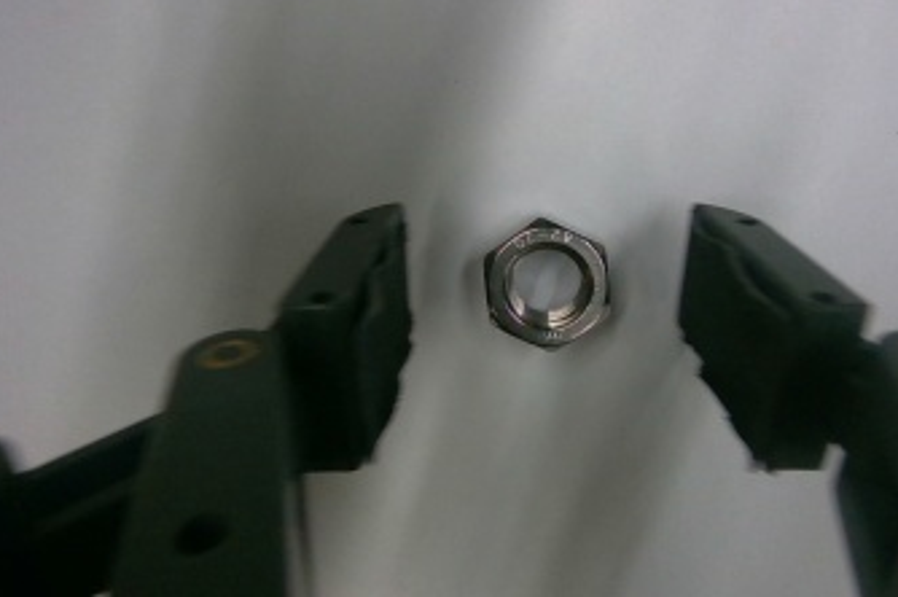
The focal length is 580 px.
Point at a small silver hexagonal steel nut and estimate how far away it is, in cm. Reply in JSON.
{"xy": [549, 326], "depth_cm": 10.4}
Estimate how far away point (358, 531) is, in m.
0.120
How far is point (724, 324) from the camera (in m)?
0.083
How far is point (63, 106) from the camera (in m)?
0.109
